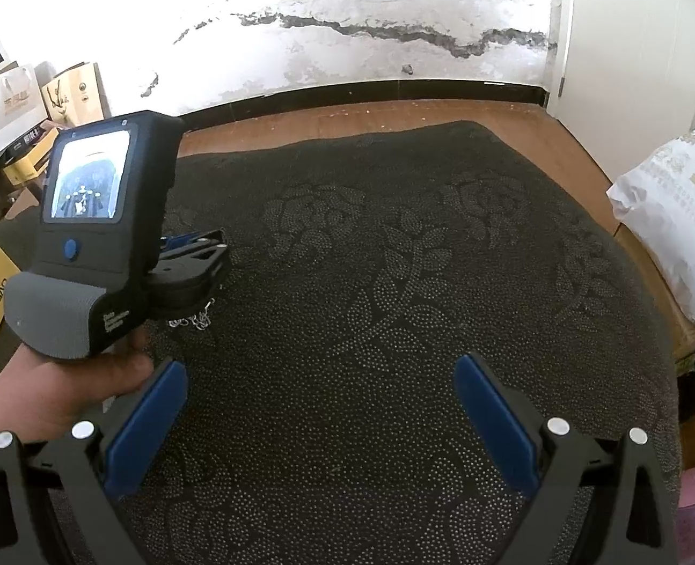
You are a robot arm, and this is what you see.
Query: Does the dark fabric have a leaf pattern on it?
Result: Yes, it does.
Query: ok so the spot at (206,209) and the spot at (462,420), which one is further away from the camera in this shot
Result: the spot at (206,209)
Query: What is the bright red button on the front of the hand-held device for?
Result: The button on the front of the device is blue, not red, and its purpose isn't shown.
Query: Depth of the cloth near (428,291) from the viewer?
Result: about 23.0 centimetres
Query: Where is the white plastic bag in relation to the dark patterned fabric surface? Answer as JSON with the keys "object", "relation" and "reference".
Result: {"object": "white plastic bag", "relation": "next to", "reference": "dark patterned fabric surface"}
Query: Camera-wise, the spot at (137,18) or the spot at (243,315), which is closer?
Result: the spot at (243,315)
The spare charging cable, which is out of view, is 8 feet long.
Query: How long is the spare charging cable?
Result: 8 feet
